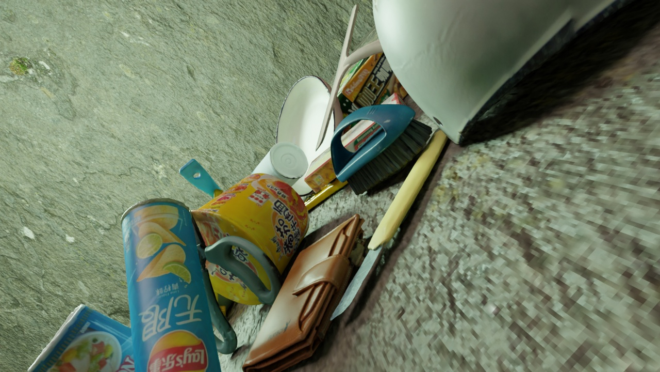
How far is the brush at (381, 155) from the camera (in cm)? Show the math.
Edge pixels: (337, 179), (412, 108)
Physical size parallel to the image plane ≈ 10.2 cm
Size in pixels = √((412 - 337)² + (179 - 108)²) = 103 px
Focal length ≈ 470 px
Distance from the camera = focal length · physical size / size in pixels = 470 · 10.2 / 103 = 46.5 cm
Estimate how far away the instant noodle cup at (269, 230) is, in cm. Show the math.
Edge pixels: (252, 174), (252, 305)
Physical size parallel to the image plane ≈ 15.9 cm
Size in pixels = 305 - 174 = 131 px
Distance from the camera = focal length · physical size / size in pixels = 470 · 15.9 / 131 = 57.0 cm
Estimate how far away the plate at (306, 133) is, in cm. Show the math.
Edge pixels: (330, 87), (293, 186)
Physical size parallel to the image plane ≈ 17.0 cm
Size in pixels = √((330 - 293)² + (186 - 87)²) = 106 px
Distance from the camera = focal length · physical size / size in pixels = 470 · 17.0 / 106 = 75.4 cm
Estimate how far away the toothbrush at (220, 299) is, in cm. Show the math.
Edge pixels: (216, 189), (225, 316)
Physical size parallel to the image plane ≈ 17.0 cm
Size in pixels = √((225 - 216)² + (316 - 189)²) = 127 px
Distance from the camera = focal length · physical size / size in pixels = 470 · 17.0 / 127 = 62.9 cm
